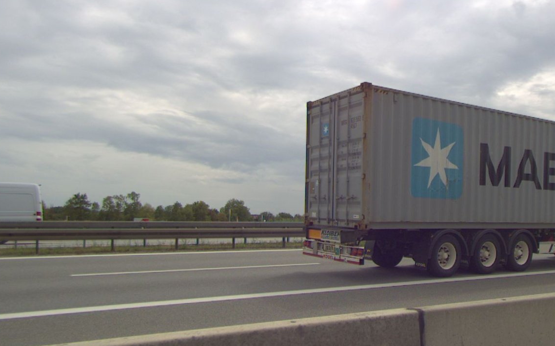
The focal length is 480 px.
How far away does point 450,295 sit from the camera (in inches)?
309

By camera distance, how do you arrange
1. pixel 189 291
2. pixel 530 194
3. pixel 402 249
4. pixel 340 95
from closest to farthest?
pixel 189 291 < pixel 340 95 < pixel 402 249 < pixel 530 194

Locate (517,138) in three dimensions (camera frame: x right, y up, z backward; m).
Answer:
(6.27, 0.88, -11.96)

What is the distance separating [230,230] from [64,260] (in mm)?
5896

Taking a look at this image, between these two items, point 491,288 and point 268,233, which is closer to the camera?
point 491,288

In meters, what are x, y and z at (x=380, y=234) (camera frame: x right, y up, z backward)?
(2.14, -1.22, -9.72)

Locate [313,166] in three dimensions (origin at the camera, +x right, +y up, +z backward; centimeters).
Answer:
(70, 12, -914)

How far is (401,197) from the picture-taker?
1011cm

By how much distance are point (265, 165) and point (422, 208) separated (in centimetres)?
357

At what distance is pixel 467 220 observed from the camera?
1104 centimetres

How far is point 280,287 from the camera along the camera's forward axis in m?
8.61

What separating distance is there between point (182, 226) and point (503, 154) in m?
10.3

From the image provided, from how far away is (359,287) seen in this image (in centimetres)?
884

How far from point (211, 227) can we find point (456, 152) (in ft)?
29.7

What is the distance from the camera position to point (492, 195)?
1138cm

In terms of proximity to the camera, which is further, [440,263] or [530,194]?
[530,194]

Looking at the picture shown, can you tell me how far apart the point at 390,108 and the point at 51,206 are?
59.0 ft

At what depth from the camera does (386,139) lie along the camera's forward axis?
32.6 feet

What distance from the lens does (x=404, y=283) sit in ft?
29.9

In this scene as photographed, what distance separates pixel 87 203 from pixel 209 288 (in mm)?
16789

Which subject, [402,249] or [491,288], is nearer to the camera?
[491,288]

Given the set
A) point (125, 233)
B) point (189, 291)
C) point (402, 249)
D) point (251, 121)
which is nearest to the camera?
point (189, 291)

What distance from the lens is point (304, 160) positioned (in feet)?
29.6
